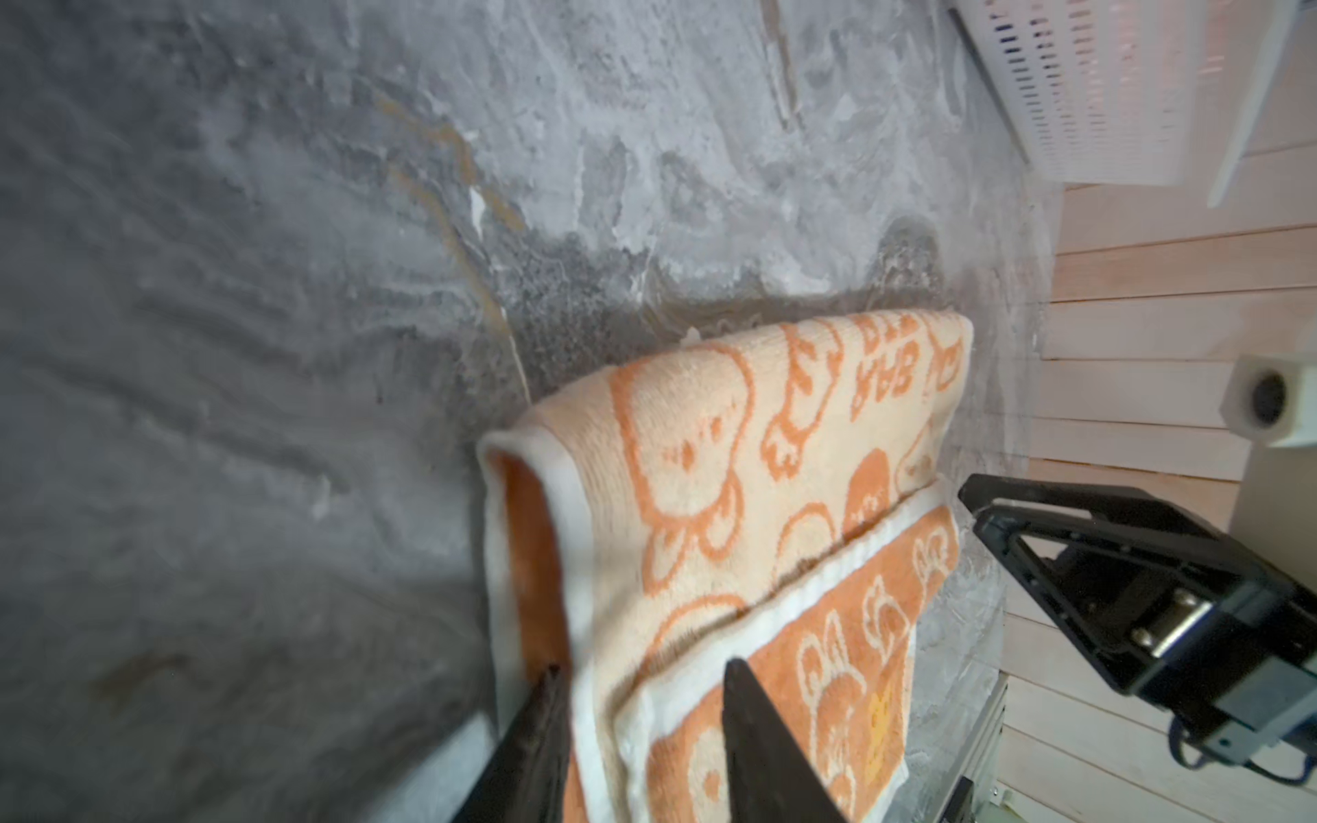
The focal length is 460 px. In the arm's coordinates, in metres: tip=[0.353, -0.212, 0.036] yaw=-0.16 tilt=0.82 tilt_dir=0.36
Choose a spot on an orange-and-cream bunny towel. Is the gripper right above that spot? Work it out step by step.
Orange-and-cream bunny towel: at (710, 461)
Spot straight below the gripper: (605, 663)
Offset right in the image ~ 0.029 m
Offset up in the image ~ 0.040 m
Image right, in the arm's axes = (cos(yaw), sin(yaw)) = (cos(-0.16), sin(-0.16)) = (0.987, -0.159)
Image up, in the arm's axes = (-sin(yaw), cos(yaw)) = (0.159, 0.987)
Move = offset right * image right + offset up * image up = 0.029 * (0.987, -0.159) + 0.040 * (0.159, 0.987) = (0.035, 0.035) m
Goal = tip + move = (0.353, -0.212) + (0.035, 0.035) = (0.388, -0.177) m
Length of the move = sqrt(0.035**2 + 0.035**2) = 0.049 m
Lined up (within 0.02 m)? 0.049 >= 0.02, so no
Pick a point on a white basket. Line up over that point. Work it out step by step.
White basket: at (1090, 66)
Spot straight below the gripper: (605, 663)
Offset right in the image ~ 0.273 m
Offset up in the image ~ 0.205 m
Image right, in the arm's axes = (cos(yaw), sin(yaw)) = (cos(-0.16), sin(-0.16)) = (0.987, -0.159)
Image up, in the arm's axes = (-sin(yaw), cos(yaw)) = (0.159, 0.987)
Move = offset right * image right + offset up * image up = 0.273 * (0.987, -0.159) + 0.205 * (0.159, 0.987) = (0.302, 0.159) m
Goal = tip + move = (0.353, -0.212) + (0.302, 0.159) = (0.655, -0.053) m
Length of the move = sqrt(0.302**2 + 0.159**2) = 0.341 m
Lined up before the move (within 0.02 m)? 0.341 >= 0.02, so no
